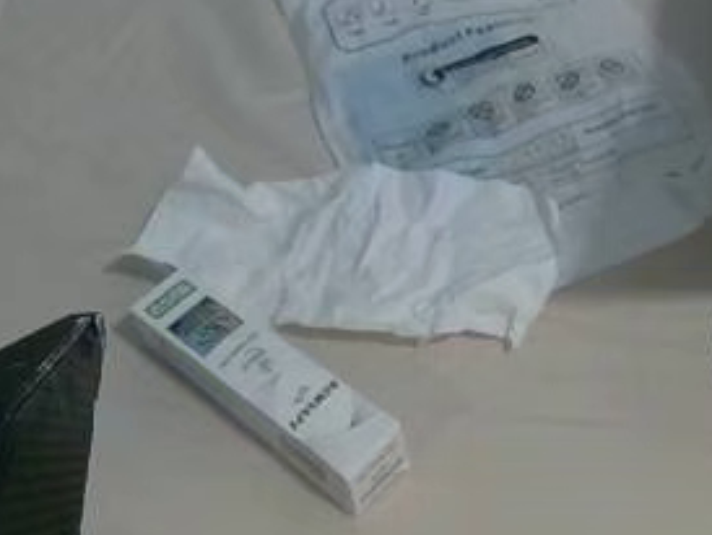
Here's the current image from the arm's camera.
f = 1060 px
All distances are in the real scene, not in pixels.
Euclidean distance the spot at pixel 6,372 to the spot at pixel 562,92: 50 cm
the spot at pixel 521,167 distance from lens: 53 cm
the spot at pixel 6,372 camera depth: 9 cm
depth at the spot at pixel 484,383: 46 cm
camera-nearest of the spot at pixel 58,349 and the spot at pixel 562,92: the spot at pixel 58,349
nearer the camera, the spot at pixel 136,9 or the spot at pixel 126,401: the spot at pixel 126,401
